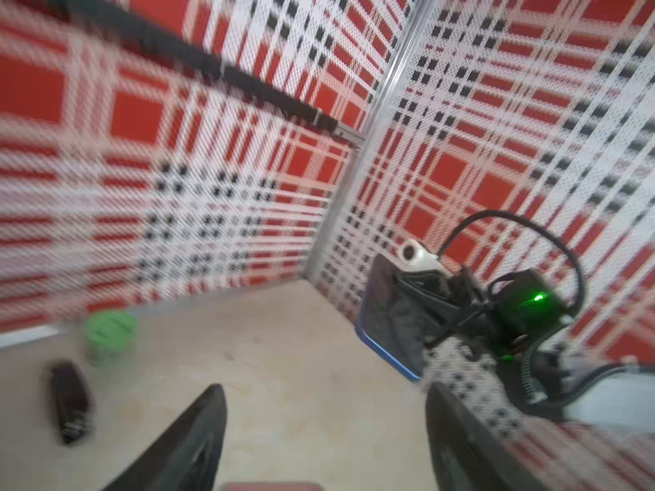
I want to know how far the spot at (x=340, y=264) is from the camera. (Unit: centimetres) 89.9 cm
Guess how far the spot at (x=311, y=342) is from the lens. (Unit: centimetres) 69.3 cm
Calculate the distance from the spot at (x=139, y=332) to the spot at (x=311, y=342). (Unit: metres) 0.366 m
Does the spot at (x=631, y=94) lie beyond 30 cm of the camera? yes
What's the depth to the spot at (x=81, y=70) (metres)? 0.343 m
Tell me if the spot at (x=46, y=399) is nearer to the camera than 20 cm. no
